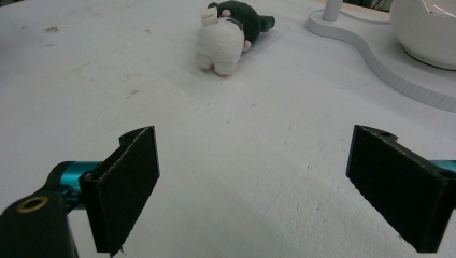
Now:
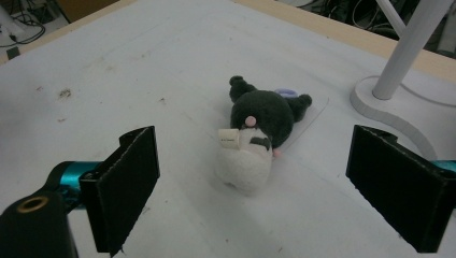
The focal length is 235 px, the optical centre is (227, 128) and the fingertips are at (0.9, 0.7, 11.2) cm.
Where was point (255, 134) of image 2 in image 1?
[230, 18]
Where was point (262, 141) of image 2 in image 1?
[236, 21]
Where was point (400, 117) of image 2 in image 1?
[343, 28]
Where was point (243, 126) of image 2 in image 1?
[220, 16]
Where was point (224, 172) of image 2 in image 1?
[205, 46]
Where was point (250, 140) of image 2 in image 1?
[226, 19]
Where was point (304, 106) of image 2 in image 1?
[269, 23]
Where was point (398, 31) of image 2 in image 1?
out of view
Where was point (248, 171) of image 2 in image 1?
[225, 37]
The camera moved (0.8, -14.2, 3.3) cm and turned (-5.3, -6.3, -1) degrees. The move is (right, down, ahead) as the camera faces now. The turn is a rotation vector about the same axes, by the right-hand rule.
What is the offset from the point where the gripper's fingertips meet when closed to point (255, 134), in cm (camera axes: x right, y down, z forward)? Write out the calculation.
In image 1: (230, 18)
Lens distortion: small
Without the rotation = (230, 18) rotated by (5.3, 6.3, 1) degrees = (259, -11)
Disparity in y = -11 - 134 = -145 px
Pixels from centre = -11 - 128 = -139 px
Depth = (focal length · move down - pixels from centre · move ahead) / disparity = (235 · (-14.2) - (-139) · 3.3) / (-145) = (-3337 - (-458.7)) / (-145) = -2878.3 / (-145) = 19.9 cm
Right of the camera = (x - centre x) · depth / focal length = (255 - 227) · 19.9 / 235 = 2.4 cm
Down from the camera = (y - centre y) · depth / focal length = (134 - 128) · 19.9 / 235 = 0.5 cm
Offset = (right, down, depth) - fingertips = (2.4, 0.5, 19.9) - (0.9, 0.7, 11.2) = (1.5, -0.2, 8.7) cm
Would the fingertips close on that exact spot? no
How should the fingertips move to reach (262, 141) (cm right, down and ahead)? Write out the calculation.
In image 1: (236, 21)
Lens distortion: small
Without the rotation = (236, 21) rotated by (5.3, 6.3, 1) degrees = (265, -7)
Disparity in y = -7 - 141 = -148 px
Pixels from centre = -7 - 128 = -135 px
Depth = (focal length · move down - pixels from centre · move ahead) / disparity = (235 · (-14.2) - (-135) · 3.3) / (-148) = (-3337 - (-445.5)) / (-148) = -2891.5 / (-148) = 19.5 cm
Right of the camera = (x - centre x) · depth / focal length = (262 - 227) · 19.5 / 235 = 2.9 cm
Down from the camera = (y - centre y) · depth / focal length = (141 - 128) · 19.5 / 235 = 1.1 cm
Offset = (right, down, depth) - fingertips = (2.9, 1.1, 19.5) - (0.9, 0.7, 11.2) = (2.0, 0.4, 8.3) cm
Would the fingertips close on that exact spot? no
